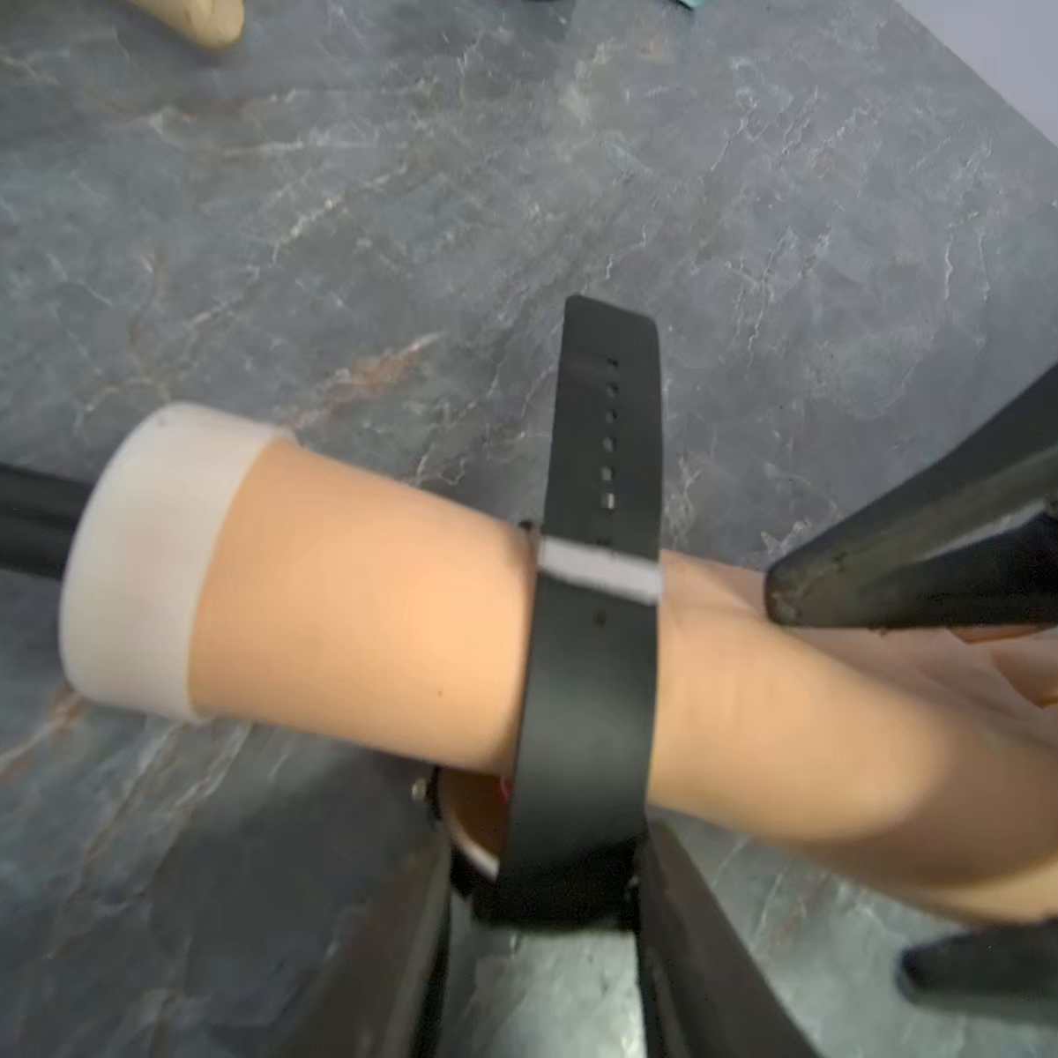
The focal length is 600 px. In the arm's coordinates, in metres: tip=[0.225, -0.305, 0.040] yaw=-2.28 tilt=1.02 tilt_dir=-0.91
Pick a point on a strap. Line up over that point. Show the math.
Strap: pixel (588, 703)
Going straight down, the gripper lands at: (529, 857)
Offset right in the picture ≈ 0.002 m
Offset up in the picture ≈ 0.018 m
Picture right, in the arm's axes = (cos(yaw), sin(yaw)) = (cos(-2.28), sin(-2.28)) = (-0.651, -0.759)
Picture up, in the arm's axes = (-sin(yaw), cos(yaw)) = (0.759, -0.651)
Move = offset right · picture right + offset up · picture up = 0.002 · (-0.651, -0.759) + 0.018 · (0.759, -0.651) = (0.012, -0.013) m
Target = tip + move = (0.225, -0.305) + (0.012, -0.013) = (0.237, -0.318) m
Distance to move = √(0.012² + (-0.013)²) = 0.018 m
Lined up before moving (within 0.02 m)? 0.018 < 0.02, so yes
